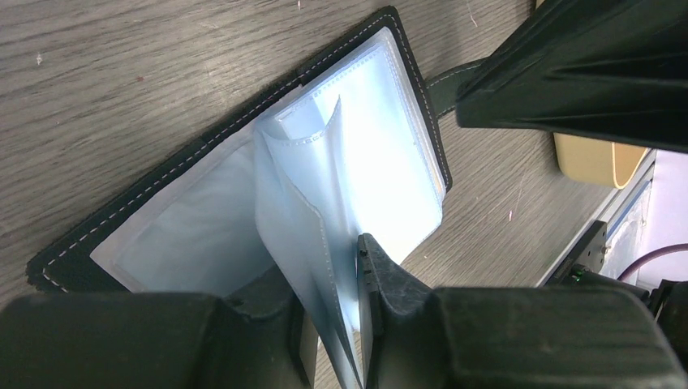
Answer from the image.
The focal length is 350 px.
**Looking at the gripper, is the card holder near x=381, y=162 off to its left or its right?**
right

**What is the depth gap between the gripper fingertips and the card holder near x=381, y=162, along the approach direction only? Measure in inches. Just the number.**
0.9

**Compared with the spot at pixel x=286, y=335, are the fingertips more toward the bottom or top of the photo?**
top

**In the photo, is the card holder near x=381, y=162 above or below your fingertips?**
above

